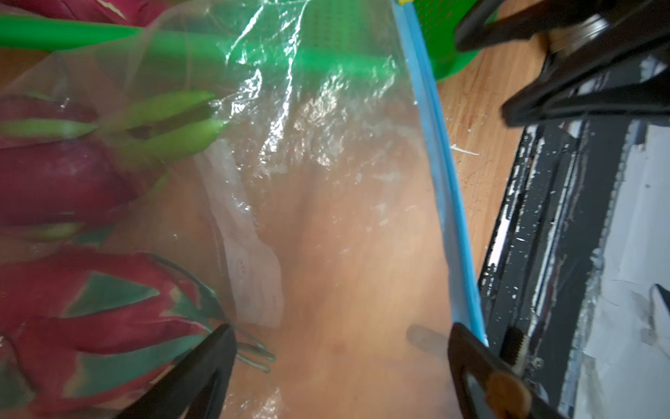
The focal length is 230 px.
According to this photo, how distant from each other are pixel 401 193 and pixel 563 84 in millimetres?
155

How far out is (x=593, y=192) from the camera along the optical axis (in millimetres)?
263

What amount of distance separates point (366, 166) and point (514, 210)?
0.554ft

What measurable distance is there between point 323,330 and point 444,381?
133mm

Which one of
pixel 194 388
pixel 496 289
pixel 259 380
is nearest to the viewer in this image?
pixel 194 388

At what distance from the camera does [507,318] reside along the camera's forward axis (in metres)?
0.247

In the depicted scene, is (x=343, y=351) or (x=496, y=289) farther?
(x=496, y=289)

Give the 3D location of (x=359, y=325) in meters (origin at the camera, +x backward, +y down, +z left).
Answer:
(-0.230, 0.113, -0.020)

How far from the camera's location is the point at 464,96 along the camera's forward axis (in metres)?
0.253

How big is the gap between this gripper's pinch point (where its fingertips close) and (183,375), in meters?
0.053

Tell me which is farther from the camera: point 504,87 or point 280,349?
point 504,87

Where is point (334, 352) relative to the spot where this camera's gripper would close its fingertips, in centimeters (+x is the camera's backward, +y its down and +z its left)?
(-13.1, 8.5, 0.5)

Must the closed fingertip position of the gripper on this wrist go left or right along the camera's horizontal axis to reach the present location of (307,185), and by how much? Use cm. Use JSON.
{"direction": "left", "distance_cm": 3.1}

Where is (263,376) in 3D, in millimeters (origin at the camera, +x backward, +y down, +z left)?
(-219, 152, 71)

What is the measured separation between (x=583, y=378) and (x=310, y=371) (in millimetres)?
290

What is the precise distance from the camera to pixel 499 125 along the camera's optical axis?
25.7cm

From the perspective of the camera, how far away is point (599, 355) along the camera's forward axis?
0.254m

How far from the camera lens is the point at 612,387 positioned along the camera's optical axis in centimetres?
25.3

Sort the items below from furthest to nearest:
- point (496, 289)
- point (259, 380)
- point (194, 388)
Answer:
point (496, 289), point (259, 380), point (194, 388)

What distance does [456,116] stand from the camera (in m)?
0.252

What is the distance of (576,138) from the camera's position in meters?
0.266

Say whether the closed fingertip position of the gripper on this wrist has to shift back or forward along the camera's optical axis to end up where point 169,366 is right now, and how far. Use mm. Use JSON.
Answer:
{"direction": "forward", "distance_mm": 53}

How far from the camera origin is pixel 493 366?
0.233ft

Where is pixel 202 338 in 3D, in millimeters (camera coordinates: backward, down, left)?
(-162, 88, 94)

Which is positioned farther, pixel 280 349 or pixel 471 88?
pixel 471 88

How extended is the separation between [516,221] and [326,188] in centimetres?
20.8

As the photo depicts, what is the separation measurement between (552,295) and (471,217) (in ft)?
0.393
